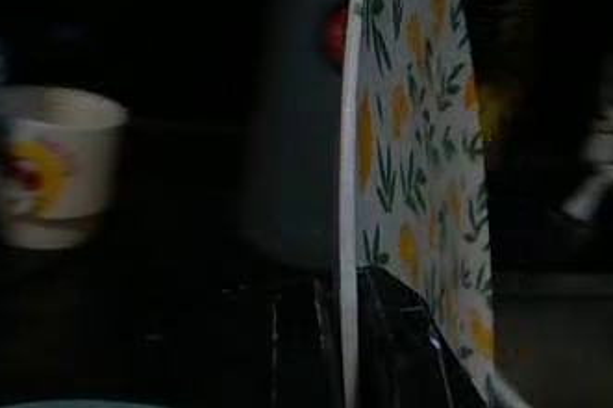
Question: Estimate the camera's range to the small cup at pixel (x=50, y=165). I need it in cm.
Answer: 42.5

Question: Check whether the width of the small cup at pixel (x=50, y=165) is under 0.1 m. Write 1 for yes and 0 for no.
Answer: 1

